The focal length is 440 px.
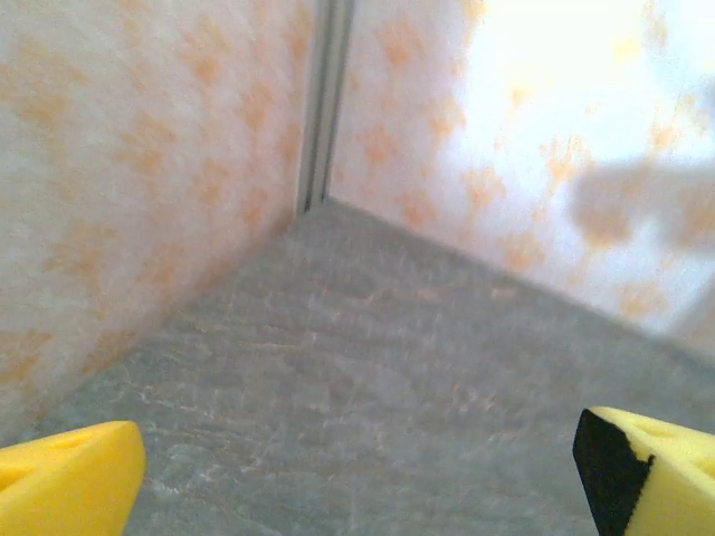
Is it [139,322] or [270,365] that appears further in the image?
[139,322]

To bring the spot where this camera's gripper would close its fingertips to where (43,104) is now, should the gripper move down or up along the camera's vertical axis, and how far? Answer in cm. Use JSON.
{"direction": "up", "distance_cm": 13.7}

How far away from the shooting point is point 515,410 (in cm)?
40.2

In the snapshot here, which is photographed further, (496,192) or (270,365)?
(496,192)

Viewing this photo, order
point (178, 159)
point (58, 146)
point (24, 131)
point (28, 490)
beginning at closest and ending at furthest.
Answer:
1. point (28, 490)
2. point (24, 131)
3. point (58, 146)
4. point (178, 159)

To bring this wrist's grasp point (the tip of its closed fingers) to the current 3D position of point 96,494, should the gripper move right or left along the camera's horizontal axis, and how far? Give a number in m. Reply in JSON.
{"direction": "left", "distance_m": 0.047}

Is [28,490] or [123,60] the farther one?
[123,60]

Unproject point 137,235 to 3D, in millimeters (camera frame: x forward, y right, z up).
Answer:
(387, -189, 30)

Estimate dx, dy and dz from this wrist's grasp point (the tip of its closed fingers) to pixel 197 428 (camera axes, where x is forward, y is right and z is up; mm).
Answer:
(247, -122, -89)

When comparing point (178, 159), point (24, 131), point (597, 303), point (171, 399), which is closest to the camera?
point (24, 131)

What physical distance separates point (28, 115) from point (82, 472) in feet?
0.907

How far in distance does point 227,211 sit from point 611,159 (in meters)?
0.414

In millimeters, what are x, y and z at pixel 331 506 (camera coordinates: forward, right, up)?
(312, -15, -170)

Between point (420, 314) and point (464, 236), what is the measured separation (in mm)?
150

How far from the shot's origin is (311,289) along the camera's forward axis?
483 mm

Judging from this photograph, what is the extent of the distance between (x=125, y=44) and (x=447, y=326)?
38.0 centimetres

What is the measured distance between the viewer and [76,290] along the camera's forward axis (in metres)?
0.352

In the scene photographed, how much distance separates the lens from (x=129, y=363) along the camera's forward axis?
37.6cm

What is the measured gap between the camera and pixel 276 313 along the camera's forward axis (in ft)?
1.471

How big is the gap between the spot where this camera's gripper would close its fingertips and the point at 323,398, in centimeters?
29.8

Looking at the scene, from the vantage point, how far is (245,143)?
18.50 inches

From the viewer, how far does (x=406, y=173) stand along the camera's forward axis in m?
0.568

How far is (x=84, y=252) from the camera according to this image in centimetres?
34.4

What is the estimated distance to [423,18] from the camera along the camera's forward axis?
0.468 meters

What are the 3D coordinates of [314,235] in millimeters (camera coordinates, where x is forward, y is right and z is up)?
(564, -48, 44)

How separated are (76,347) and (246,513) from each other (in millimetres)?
208

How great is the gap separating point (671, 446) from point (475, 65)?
475mm
